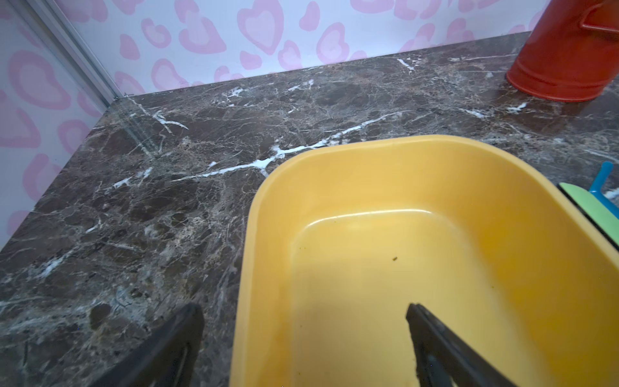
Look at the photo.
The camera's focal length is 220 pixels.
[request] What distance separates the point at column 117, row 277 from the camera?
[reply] About 0.179 metres.
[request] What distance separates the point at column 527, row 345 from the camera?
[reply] About 0.129 metres.
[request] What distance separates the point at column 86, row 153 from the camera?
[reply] About 0.285 metres.
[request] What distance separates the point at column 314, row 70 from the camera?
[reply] About 0.355 metres.
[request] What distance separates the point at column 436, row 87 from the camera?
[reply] About 0.290 metres.
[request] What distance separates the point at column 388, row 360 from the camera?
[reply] About 0.131 metres.
